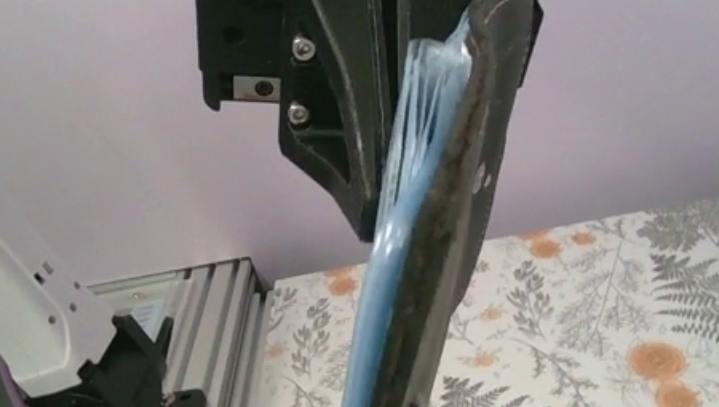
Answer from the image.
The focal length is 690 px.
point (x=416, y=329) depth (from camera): 8.1 centimetres.
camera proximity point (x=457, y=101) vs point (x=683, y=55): Point (x=457, y=101).
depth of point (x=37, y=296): 40.2 centimetres.
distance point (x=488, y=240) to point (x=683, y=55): 26.1 centimetres.
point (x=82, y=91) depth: 68.5 centimetres.
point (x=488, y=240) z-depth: 76.9 centimetres.
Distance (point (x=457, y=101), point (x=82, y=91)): 67.3 centimetres.
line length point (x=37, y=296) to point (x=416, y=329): 38.2 centimetres.
